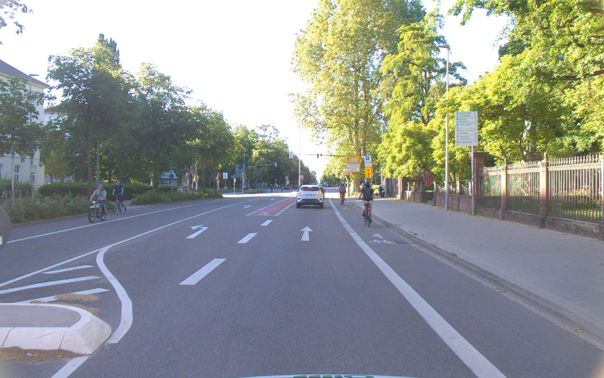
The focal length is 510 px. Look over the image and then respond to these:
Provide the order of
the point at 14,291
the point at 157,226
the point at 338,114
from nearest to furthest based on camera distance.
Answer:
1. the point at 14,291
2. the point at 157,226
3. the point at 338,114

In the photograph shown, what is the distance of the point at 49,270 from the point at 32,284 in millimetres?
1196

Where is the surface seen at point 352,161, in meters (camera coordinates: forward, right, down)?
(69.49, 6.25, -3.20)

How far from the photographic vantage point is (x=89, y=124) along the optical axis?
1175 inches

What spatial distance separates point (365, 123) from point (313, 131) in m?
7.38

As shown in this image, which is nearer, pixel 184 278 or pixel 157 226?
pixel 184 278

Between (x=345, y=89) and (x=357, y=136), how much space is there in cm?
904

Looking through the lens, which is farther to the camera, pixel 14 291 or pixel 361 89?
pixel 361 89

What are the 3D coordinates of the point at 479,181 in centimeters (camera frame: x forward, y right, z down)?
(2345, 797, -19)

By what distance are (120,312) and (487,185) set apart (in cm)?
1920

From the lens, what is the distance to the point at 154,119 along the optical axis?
42272 millimetres

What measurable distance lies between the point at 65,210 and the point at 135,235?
41.8 feet

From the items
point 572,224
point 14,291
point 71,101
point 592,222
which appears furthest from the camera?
point 71,101

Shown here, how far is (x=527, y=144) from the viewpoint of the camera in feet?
92.3

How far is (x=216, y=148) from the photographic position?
59.7 meters

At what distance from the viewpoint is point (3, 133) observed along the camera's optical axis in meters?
21.3

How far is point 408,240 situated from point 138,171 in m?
49.6

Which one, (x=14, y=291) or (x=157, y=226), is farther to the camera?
(x=157, y=226)

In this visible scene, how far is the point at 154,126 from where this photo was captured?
41.0 metres

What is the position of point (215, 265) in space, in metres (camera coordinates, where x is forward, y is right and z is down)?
(9.93, -1.78, 1.47)

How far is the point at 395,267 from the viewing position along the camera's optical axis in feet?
32.8

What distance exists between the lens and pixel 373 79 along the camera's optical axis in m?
75.0

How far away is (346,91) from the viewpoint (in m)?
60.6
